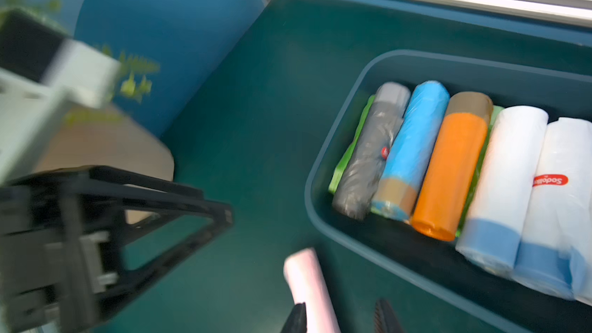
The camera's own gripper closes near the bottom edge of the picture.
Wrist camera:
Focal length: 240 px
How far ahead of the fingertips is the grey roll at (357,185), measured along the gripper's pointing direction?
About 172 mm
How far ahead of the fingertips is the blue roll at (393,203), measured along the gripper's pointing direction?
About 146 mm
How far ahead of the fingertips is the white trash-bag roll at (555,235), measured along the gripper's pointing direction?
About 97 mm
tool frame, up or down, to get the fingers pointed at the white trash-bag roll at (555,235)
Down
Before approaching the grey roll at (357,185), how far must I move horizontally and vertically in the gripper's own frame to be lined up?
Right 25 mm, down 27 mm
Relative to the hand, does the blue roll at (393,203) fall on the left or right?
Right
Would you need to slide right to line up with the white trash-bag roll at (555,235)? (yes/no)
Yes
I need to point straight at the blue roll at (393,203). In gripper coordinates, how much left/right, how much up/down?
Right 59 mm, down 33 mm
